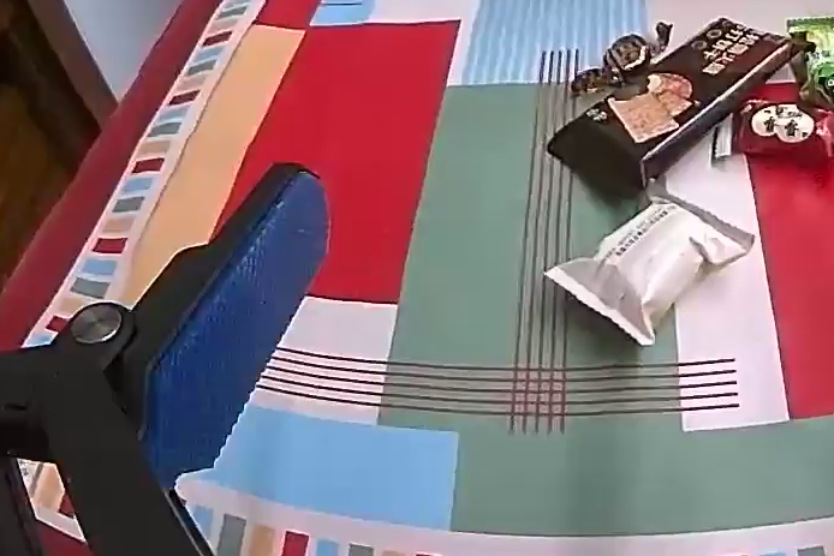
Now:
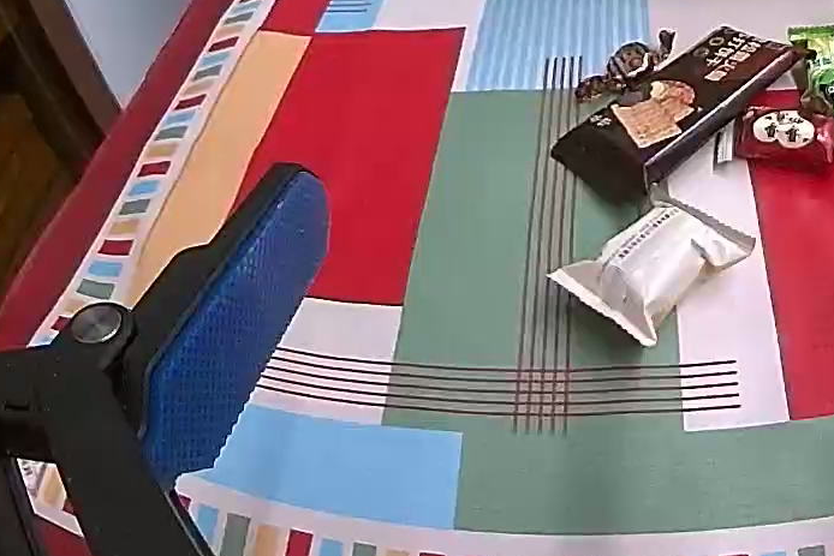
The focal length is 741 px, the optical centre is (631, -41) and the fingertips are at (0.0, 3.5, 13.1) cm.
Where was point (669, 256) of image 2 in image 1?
[667, 253]
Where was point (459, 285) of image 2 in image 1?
[456, 282]
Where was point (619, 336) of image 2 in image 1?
[616, 335]
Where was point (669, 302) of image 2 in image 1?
[667, 299]
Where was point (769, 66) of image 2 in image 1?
[767, 59]
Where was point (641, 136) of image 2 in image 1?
[637, 130]
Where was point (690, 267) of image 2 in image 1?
[688, 264]
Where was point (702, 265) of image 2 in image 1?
[700, 263]
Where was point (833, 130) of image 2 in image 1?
[832, 124]
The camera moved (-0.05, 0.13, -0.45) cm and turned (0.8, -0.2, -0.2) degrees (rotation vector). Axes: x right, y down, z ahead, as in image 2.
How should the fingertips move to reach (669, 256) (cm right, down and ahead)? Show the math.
Same point in image 1: (667, 253)
Lens distortion: too large to triangulate
Estimated depth ≈ 25.4 cm
Right of the camera ≈ 1.4 cm
Down from the camera ≈ 10.8 cm
From the fingertips = (right, down, depth) − fingertips = (1.4, 10.8, 25.4) − (0.0, 3.5, 13.1) = (1.4, 7.3, 12.3) cm
Would closing now pinch that exact spot? no
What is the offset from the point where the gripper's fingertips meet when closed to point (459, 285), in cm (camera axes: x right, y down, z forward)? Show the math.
Same point in image 1: (456, 282)
Lens distortion: too large to triangulate
Estimated depth ≈ 27.5 cm
Right of the camera ≈ -7.0 cm
Down from the camera ≈ 13.3 cm
From the fingertips = (right, down, depth) − fingertips = (-7.0, 13.3, 27.5) − (0.0, 3.5, 13.1) = (-7.0, 9.8, 14.4) cm
Would closing now pinch that exact spot? no
